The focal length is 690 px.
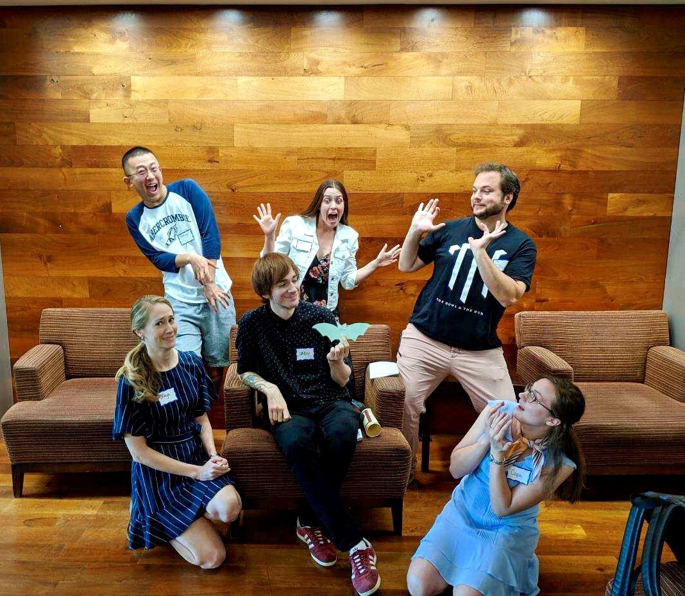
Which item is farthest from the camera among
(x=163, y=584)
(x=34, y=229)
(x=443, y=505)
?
(x=34, y=229)

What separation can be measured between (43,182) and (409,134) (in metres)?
2.19

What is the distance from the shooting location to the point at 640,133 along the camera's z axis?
159 inches

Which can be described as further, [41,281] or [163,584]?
[41,281]

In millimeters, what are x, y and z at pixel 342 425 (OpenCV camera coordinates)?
(1, 559, 3017)

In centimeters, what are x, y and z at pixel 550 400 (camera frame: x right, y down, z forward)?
(75, 37, 248)

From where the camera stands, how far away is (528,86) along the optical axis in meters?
3.95

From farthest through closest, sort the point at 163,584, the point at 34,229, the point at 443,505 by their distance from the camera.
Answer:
the point at 34,229 → the point at 443,505 → the point at 163,584

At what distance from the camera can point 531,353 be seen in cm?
383

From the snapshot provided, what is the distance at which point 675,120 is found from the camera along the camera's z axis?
13.2 ft

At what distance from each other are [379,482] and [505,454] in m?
0.81

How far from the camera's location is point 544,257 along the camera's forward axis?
164 inches

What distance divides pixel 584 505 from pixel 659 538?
5.57ft

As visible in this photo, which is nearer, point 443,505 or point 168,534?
point 168,534

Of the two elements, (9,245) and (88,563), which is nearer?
(88,563)

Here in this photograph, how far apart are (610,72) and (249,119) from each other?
2096 millimetres

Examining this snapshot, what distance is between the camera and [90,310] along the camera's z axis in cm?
397

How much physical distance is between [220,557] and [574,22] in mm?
3380

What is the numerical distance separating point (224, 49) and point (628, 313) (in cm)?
280

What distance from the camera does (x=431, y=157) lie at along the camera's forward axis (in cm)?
403

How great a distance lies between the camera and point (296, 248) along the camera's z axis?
3.76m

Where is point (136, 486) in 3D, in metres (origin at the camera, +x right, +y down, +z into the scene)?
(-0.89, 0.81, 2.96)

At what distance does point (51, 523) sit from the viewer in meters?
3.25
